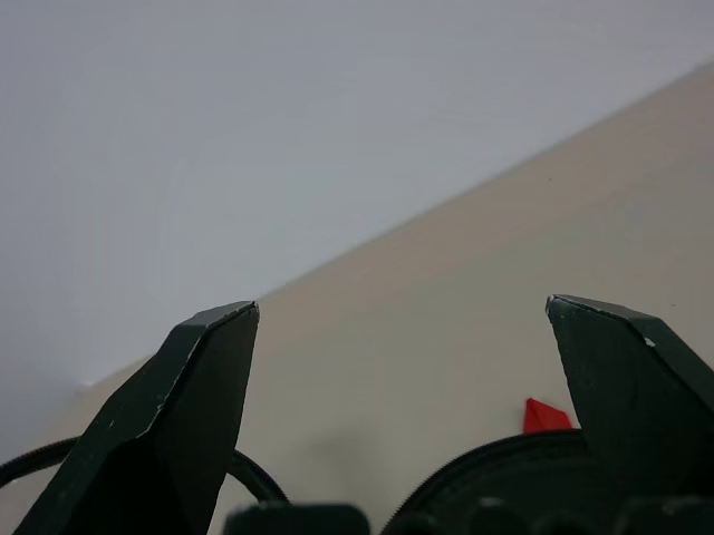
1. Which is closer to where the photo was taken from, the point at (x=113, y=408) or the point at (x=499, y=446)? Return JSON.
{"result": "point at (x=113, y=408)"}
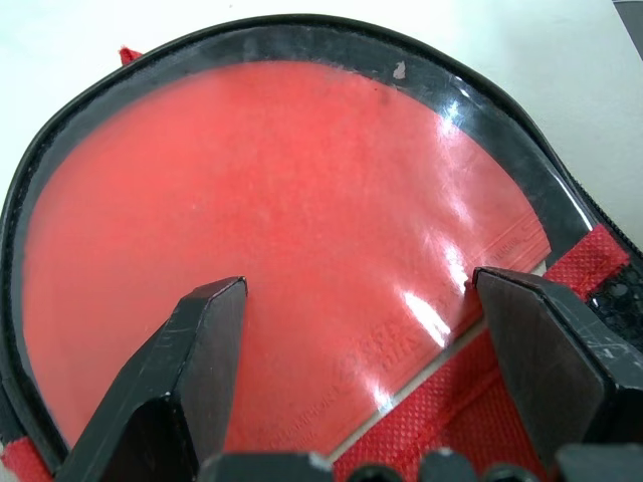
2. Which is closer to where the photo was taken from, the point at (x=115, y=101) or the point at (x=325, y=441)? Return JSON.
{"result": "point at (x=325, y=441)"}
